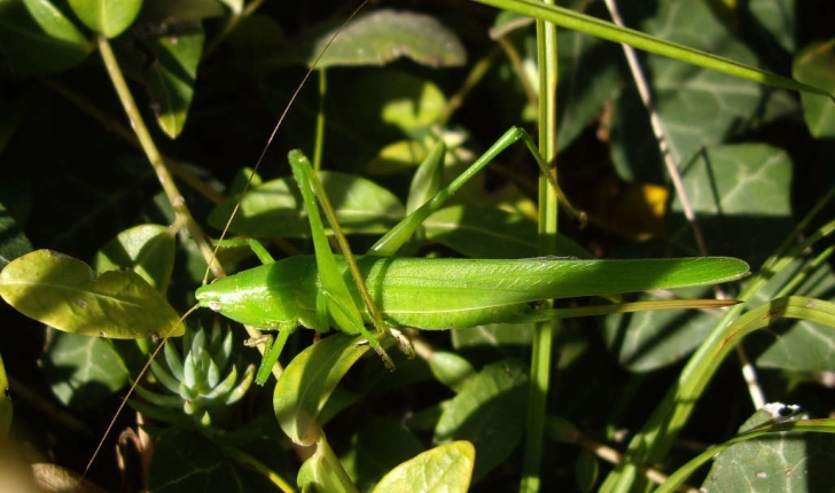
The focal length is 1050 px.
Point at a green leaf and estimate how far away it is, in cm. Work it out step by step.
Location: (291, 214)
Endpoints: (209, 217), (402, 203)
Size in the image = √((402 - 209)² + (217 - 203)²) = 194 px
Physical size ≈ 1.9 cm
Depth = focal length × physical size / size in the image = 1050 × 1.9 / 194 = 10.3 cm
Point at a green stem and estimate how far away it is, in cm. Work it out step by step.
Location: (154, 155)
Endpoints: (96, 38), (218, 276)
Size in the image = √((218 - 96)² + (276 - 38)²) = 267 px
Physical size ≈ 2.6 cm
Depth = focal length × physical size / size in the image = 1050 × 2.6 / 267 = 10.2 cm
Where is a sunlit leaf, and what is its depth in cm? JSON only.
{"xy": [312, 384], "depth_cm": 9.1}
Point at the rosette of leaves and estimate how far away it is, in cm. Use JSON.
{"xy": [196, 381], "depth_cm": 9.2}
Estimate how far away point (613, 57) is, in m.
0.125
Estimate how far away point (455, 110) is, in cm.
13.3
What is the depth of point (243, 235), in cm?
10.3
